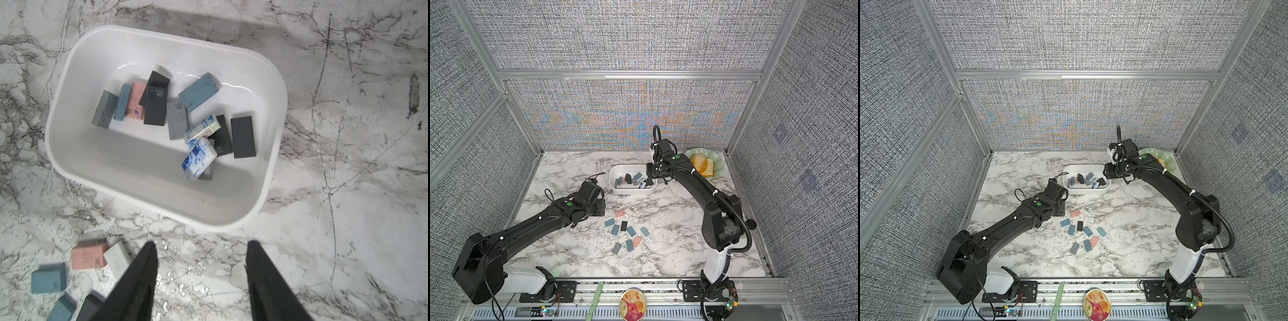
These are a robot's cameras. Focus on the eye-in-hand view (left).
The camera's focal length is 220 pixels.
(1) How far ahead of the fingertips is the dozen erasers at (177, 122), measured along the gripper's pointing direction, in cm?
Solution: 18.6 centimetres
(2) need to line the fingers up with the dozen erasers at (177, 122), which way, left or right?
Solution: Left
